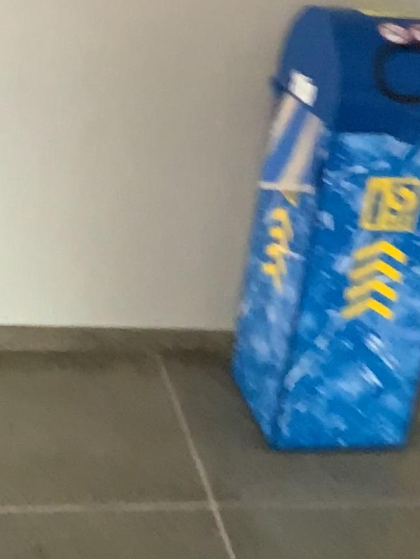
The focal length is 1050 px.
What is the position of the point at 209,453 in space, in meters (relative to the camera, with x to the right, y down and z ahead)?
(0.00, 0.43, 2.65)

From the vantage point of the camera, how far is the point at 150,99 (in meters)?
2.73

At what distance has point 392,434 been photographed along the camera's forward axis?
2735 mm

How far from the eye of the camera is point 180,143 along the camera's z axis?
110 inches

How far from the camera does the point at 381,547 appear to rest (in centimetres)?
242

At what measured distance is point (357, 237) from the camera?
8.16ft

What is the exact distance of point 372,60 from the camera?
2.35m

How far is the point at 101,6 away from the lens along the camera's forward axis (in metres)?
2.59

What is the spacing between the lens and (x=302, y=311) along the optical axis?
2.53m

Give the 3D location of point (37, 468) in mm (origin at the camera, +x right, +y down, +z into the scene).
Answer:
(-404, 442, 2487)

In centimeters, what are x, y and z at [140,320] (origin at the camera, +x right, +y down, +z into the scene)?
(-20, 12, 300)

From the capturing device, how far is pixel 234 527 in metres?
2.41
